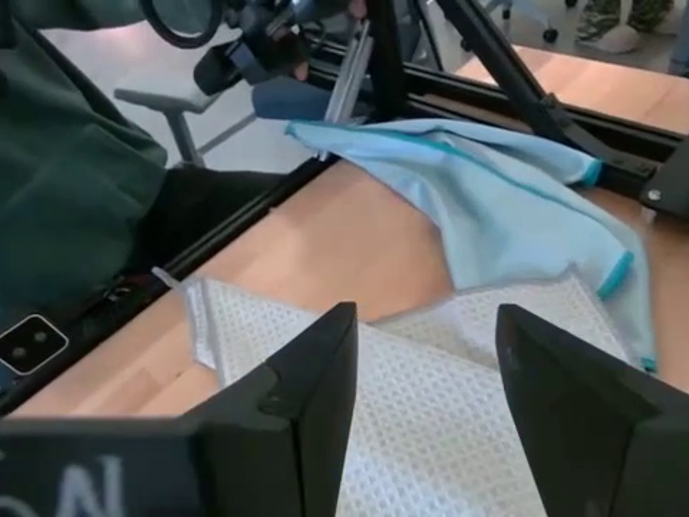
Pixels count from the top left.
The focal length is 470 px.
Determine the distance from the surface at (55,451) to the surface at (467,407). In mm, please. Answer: 289
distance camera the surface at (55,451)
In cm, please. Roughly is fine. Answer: 4
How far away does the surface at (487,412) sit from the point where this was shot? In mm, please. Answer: 287
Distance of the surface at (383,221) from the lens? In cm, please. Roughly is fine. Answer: 45
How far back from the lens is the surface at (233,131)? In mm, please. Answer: 2105
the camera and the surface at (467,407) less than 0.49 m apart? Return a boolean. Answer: true
